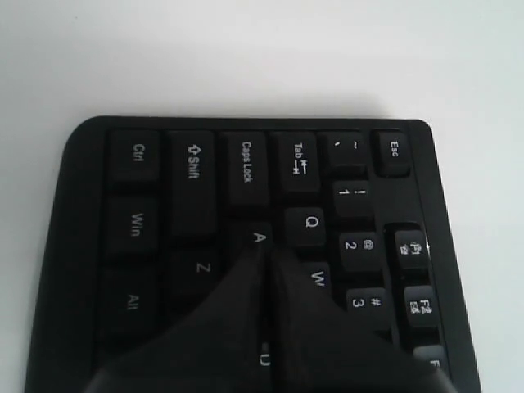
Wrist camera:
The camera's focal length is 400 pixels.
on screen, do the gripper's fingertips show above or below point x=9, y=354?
above
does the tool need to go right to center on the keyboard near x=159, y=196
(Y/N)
N
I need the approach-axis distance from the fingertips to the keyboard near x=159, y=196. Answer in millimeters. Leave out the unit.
25
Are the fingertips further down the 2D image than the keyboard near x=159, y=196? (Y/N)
Y
